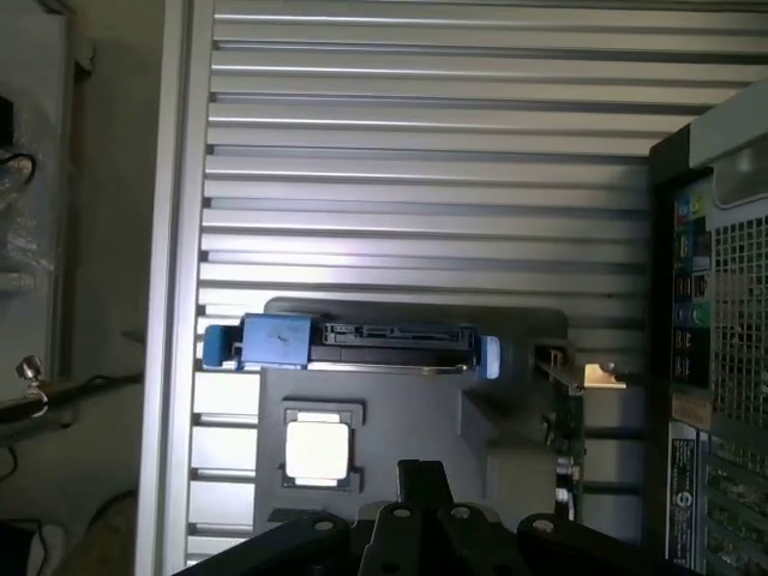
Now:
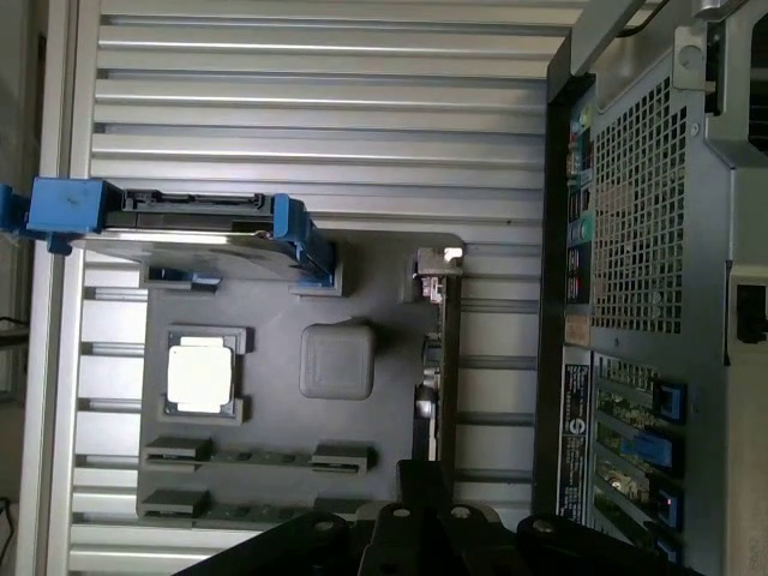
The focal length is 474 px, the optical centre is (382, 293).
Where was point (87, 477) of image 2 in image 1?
[199, 544]
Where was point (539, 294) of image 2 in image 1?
[643, 369]
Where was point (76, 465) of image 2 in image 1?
[189, 533]
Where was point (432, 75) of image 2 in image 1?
[534, 152]
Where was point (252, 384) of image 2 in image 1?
[363, 456]
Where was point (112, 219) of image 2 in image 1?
[316, 352]
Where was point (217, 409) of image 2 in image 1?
[334, 483]
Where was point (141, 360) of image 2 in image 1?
[253, 431]
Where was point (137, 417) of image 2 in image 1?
[250, 486]
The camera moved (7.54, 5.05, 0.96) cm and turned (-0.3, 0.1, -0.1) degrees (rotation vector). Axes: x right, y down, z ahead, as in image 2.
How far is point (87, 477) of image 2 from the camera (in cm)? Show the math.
In image 1: (199, 544)
Lens distortion: small
Without the rotation = (199, 544) rotated by (0.3, -0.1, 0.1) degrees = (198, 541)
Parallax in x = 198 - 87 = 111 px
Pixels from centre = 198 - 382 = -184 px
Depth = (focal length * move right - pixels from centre * move ahead) / parallax = (474 * 7.54 - (-184) * 0.96) / 111 = (3573.96 - (-176.64)) / 111 = 3750.6 / 111 = 33.8 cm
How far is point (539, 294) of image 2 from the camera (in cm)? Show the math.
In image 1: (643, 369)
Lens distortion: small
Without the rotation = (643, 369) rotated by (0.3, -0.1, 0.1) degrees = (642, 367)
Parallax in x = 642 - 539 = 103 px
Pixels from centre = 642 - 382 = 260 px
Depth = (focal length * move right - pixels from centre * move ahead) / parallax = (474 * 7.54 - 260 * 0.96) / 103 = (3573.96 - 249.6) / 103 = 3324.36 / 103 = 32.3 cm
